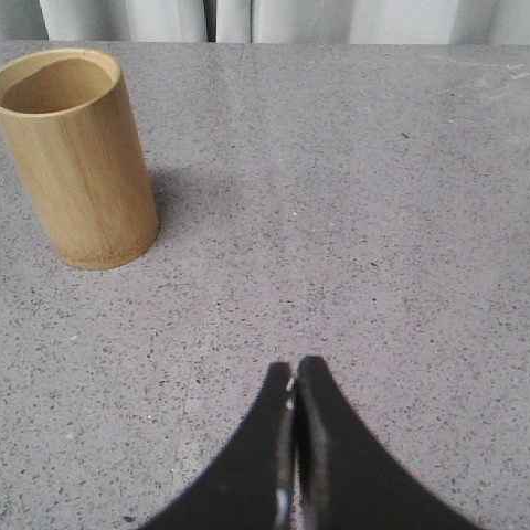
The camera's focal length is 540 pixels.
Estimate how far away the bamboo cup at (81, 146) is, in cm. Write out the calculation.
Real size ≈ 14.5 cm
Endpoints: (38, 52), (132, 258)
Apparent size = √((132 - 38)² + (258 - 52)²) = 226 px
Depth = focal length · real size / apparent size = 540 · 14.5 / 226 = 34.6 cm
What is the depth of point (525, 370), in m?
0.34
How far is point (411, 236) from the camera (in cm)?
42.3
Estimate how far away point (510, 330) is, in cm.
36.0
